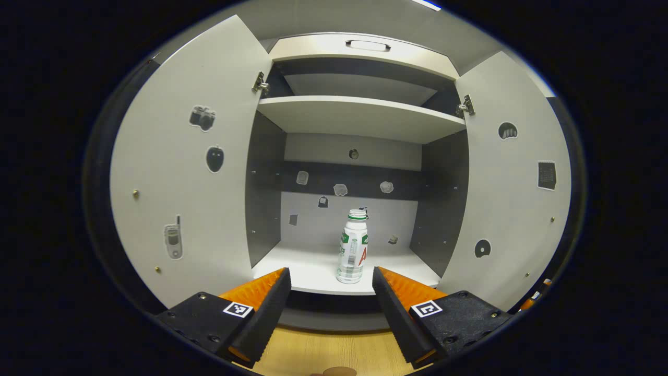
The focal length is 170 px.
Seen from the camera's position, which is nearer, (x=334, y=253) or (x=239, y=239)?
(x=239, y=239)

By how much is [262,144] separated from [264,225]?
0.245 meters

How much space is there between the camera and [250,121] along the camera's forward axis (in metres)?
0.271

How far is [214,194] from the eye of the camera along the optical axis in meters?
0.201

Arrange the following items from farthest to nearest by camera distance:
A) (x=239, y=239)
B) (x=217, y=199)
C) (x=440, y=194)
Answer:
1. (x=440, y=194)
2. (x=239, y=239)
3. (x=217, y=199)

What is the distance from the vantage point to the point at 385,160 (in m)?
0.549

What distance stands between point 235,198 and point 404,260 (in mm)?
513

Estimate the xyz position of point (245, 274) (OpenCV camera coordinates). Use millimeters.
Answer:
(-182, 197, 268)

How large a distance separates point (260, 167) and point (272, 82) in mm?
252

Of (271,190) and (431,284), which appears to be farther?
(271,190)

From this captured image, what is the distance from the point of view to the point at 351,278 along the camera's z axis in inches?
13.23

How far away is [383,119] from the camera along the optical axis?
36.6 centimetres

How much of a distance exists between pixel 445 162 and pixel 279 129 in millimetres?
508

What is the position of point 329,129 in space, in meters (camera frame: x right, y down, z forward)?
(-0.012, -0.216, 0.495)

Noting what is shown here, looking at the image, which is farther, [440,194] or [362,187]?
[362,187]

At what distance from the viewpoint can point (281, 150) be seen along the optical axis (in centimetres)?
51.1

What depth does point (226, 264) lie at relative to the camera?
0.703ft

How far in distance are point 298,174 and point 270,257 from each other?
319 mm

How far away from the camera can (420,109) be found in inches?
11.05

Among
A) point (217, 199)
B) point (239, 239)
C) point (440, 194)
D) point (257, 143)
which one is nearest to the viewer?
point (217, 199)

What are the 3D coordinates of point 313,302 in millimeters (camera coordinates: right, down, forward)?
(-69, 440, 449)

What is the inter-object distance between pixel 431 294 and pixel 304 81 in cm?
59.8

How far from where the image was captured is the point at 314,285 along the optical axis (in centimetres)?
32.5
